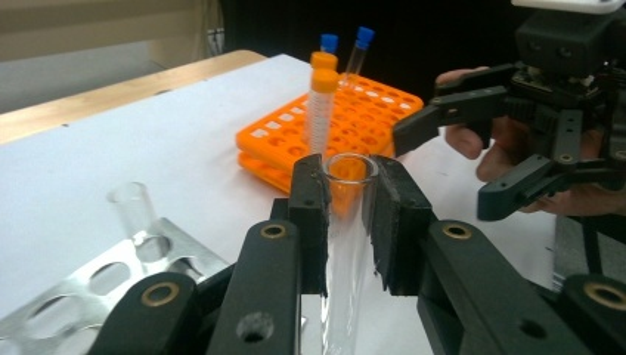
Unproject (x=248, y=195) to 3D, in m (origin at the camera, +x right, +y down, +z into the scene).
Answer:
(-0.062, 0.018, 0.312)

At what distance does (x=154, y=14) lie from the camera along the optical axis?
1.54 m

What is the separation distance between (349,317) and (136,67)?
7.313ft

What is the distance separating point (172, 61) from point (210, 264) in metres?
2.01

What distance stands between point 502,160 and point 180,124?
344 mm

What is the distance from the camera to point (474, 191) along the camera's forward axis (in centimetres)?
36.7

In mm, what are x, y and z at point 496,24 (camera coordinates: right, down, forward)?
(513, -428, 887)

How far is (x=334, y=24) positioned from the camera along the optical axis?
121.0 centimetres

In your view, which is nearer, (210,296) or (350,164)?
(210,296)

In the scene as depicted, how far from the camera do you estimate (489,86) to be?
23.7 centimetres

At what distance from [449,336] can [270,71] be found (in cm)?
54.1

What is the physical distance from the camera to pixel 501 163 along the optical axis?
24.2 centimetres

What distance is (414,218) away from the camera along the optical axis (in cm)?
7.8

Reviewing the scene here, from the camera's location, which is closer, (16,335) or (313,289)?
(313,289)

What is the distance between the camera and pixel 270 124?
0.34 m

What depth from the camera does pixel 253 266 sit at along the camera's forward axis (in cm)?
6.2

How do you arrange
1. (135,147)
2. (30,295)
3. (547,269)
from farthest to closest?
(135,147) → (547,269) → (30,295)

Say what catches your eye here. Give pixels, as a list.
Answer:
- clear tube (347,244)
